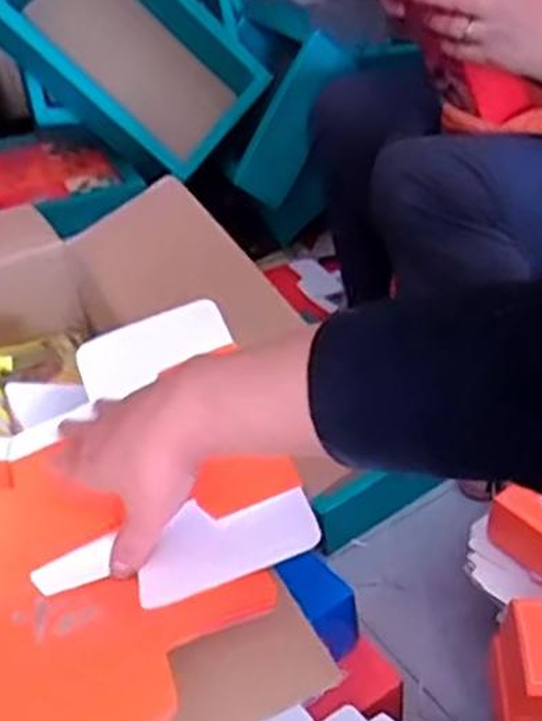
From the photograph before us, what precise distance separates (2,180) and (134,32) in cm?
34.2

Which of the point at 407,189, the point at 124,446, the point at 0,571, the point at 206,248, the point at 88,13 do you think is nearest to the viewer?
the point at 124,446

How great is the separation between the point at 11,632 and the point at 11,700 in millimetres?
63

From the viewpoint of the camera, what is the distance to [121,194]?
4.678ft

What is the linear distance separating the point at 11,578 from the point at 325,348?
252mm

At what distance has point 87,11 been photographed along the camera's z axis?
1604mm

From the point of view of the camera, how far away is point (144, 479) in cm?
42.3

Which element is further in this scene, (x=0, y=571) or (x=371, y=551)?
(x=371, y=551)

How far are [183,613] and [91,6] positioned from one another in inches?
54.34

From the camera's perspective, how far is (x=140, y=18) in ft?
5.210

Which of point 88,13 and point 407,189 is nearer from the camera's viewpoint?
point 407,189

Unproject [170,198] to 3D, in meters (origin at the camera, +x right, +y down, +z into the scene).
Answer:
(-0.079, -0.124, 0.748)

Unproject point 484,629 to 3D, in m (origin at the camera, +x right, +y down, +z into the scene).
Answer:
(0.277, 0.348, 0.989)

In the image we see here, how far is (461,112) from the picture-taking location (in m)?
1.047

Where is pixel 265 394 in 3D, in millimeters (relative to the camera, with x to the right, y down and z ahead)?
(-1, 18, 386)

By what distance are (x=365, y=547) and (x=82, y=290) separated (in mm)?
490

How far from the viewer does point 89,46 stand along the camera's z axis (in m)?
1.642

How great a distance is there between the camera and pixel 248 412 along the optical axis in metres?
0.391

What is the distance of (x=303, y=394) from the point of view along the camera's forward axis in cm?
37.7

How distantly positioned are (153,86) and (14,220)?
3.038ft

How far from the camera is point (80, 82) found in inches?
56.11

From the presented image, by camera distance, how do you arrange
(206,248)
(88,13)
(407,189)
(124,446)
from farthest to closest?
(88,13)
(407,189)
(206,248)
(124,446)
